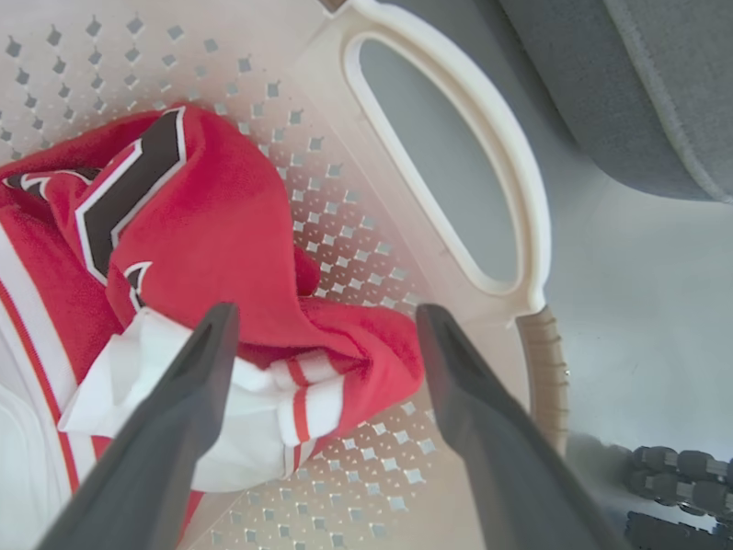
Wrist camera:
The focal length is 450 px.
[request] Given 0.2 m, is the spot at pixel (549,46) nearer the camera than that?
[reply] nope
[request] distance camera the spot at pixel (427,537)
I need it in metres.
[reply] 0.163 m
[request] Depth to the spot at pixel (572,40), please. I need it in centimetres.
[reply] 28.5 cm
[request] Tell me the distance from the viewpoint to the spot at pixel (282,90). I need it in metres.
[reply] 0.137 m
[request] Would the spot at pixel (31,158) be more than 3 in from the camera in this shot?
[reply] yep
